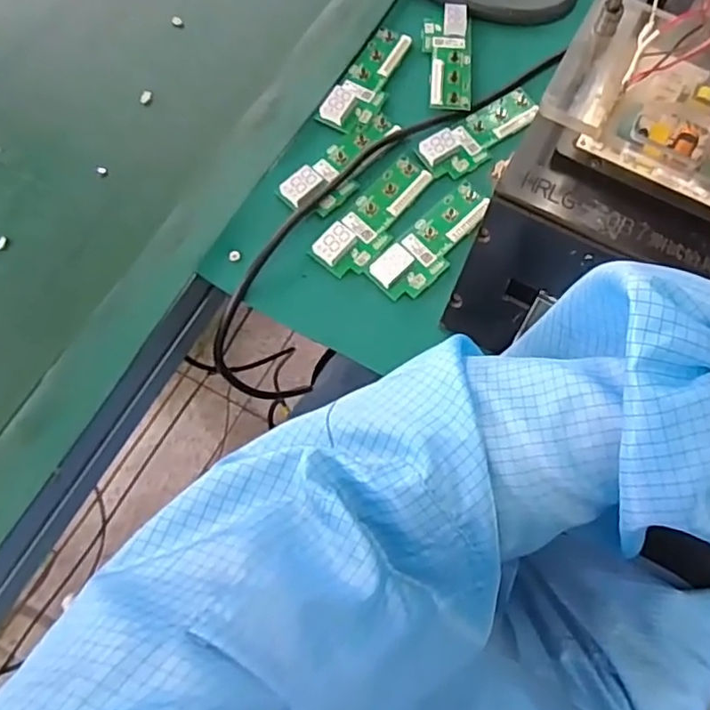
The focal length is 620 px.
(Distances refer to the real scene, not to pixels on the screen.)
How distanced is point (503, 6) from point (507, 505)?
394 mm

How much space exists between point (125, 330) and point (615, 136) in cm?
31.7

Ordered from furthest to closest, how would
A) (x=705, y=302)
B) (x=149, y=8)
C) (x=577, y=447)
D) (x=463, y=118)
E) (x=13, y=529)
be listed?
(x=149, y=8) > (x=463, y=118) > (x=13, y=529) > (x=577, y=447) > (x=705, y=302)

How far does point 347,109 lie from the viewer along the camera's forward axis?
443 mm

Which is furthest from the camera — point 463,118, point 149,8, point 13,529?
point 149,8

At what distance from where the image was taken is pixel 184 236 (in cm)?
43.0

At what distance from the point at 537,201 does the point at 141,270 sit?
0.26m

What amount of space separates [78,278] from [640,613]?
1.597ft

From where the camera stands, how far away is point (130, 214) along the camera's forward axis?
0.45 metres

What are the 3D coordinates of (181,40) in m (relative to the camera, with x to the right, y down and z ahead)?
(-0.133, -0.247, 0.483)

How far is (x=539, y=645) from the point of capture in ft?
1.66

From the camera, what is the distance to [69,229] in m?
0.44

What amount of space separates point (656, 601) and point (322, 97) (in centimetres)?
47.4

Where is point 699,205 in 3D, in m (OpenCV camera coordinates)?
(0.190, -0.082, 0.313)

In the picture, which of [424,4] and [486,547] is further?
[424,4]

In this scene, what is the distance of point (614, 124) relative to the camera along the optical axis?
321 millimetres

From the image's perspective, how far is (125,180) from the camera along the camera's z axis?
17.86 inches

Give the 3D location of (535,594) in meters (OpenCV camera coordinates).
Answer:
(0.149, 0.191, 0.518)

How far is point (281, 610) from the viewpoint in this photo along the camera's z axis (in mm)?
234

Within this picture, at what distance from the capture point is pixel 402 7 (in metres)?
0.47

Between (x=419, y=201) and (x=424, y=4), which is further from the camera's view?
(x=424, y=4)

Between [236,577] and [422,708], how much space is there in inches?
3.19

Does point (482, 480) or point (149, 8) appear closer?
point (482, 480)
